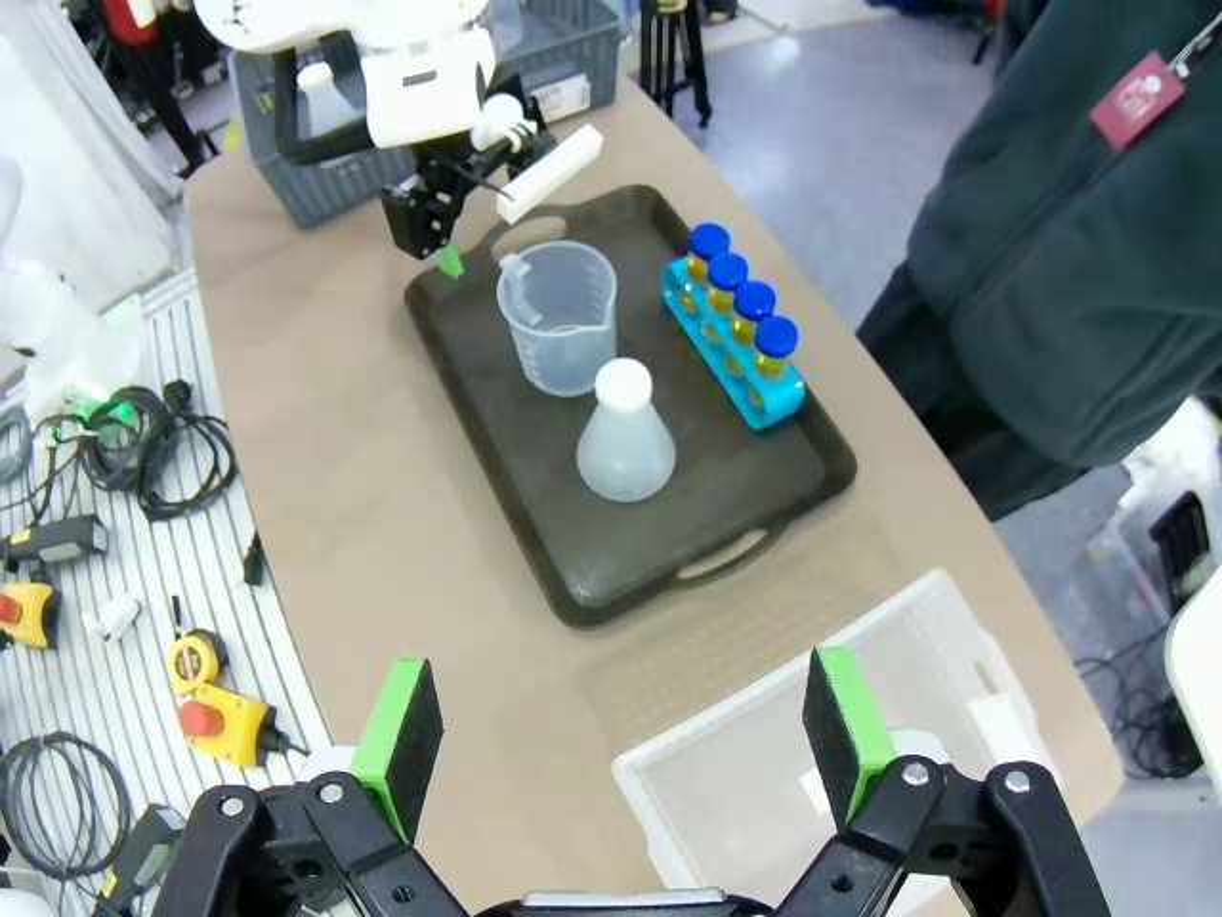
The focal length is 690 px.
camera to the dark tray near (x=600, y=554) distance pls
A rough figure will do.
57 centimeters

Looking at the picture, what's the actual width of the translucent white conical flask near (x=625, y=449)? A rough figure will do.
6 centimeters

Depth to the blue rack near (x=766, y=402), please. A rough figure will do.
56 centimeters

